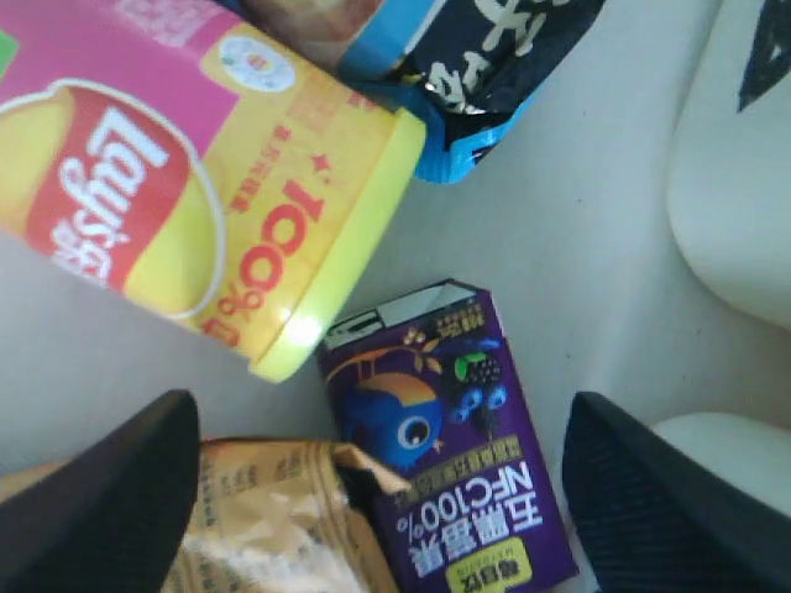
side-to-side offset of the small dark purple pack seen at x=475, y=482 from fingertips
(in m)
0.022m right.
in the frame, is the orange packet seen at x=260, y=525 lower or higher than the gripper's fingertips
Lower.
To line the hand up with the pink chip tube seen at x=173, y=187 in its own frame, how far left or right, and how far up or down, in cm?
3.9cm left, 4.7cm up.
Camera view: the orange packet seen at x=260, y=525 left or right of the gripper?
Left.
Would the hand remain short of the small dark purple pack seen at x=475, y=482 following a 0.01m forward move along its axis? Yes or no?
Yes.
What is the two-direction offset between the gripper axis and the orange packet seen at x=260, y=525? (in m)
0.029m left, 0.030m down.
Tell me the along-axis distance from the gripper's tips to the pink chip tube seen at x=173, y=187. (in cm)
About 0.7cm.
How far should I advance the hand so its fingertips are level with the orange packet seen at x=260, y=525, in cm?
About 0.7cm.
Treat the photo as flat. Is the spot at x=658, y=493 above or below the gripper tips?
Below.
